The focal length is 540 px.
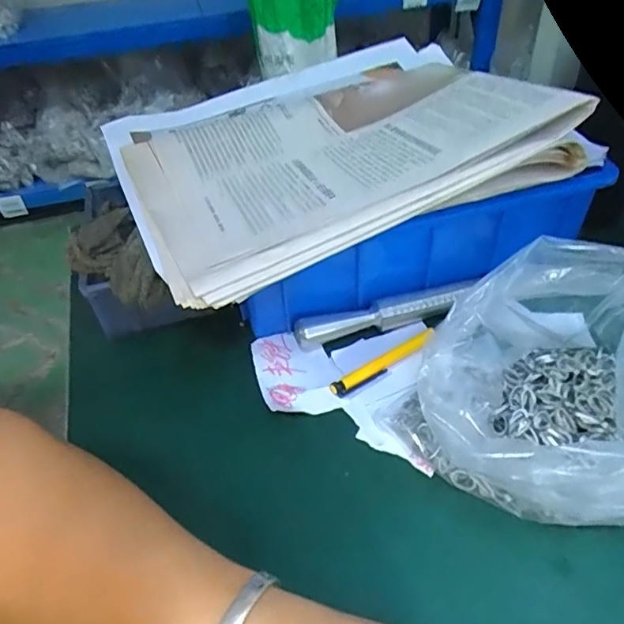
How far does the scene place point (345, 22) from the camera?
1379 mm

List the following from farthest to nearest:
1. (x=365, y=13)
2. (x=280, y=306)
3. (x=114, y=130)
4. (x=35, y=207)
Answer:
(x=35, y=207) → (x=365, y=13) → (x=114, y=130) → (x=280, y=306)

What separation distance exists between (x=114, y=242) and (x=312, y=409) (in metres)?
0.178

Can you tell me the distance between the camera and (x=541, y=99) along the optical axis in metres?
0.346

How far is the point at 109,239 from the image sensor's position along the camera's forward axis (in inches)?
14.65

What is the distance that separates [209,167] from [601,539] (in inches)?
12.89

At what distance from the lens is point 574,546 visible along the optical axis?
0.284m

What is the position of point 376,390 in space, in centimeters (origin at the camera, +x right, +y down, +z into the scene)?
(4.3, 5.2, 35.6)

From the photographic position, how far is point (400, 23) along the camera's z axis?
1602mm

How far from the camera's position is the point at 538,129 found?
0.328 m

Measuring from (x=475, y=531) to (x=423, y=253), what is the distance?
0.182 m

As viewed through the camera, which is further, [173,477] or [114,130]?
[114,130]

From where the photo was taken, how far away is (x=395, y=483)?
31.1 cm

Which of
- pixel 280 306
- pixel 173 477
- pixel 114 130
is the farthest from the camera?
pixel 114 130

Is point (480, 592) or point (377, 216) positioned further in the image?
point (377, 216)

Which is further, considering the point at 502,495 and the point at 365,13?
the point at 365,13

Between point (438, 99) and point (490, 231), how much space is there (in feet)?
0.342

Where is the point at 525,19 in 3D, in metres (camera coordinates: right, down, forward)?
(0.625, -0.856, 1.569)

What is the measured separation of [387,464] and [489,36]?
65.40 inches

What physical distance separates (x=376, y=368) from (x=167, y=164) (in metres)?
0.203

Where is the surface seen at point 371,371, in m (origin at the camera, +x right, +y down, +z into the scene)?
(0.040, 0.040, 0.364)

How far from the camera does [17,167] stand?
2.334 m

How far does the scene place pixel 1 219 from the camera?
86.94 inches
